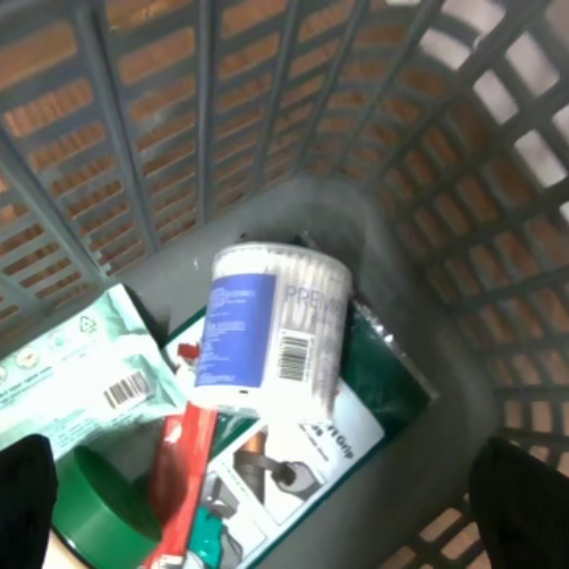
fingertips to the green-and-white packet at (86, 384), forward component along the approach axis only? Tell me briefly.
=> Estimated 162 millimetres.
fingertips to the grey basket at (22, 150), forward component along the approach axis only? Tell me briefly.
=> Estimated 85 millimetres.
Give the horizontal offset in the image from the fingertips to the grey basket at (22, 150). Tell me briefly.
=> Probably 71 millimetres to the left.
Is the green-and-white packet at (86, 384) right of the gripper or left of it? Tell me briefly.
=> The answer is left.
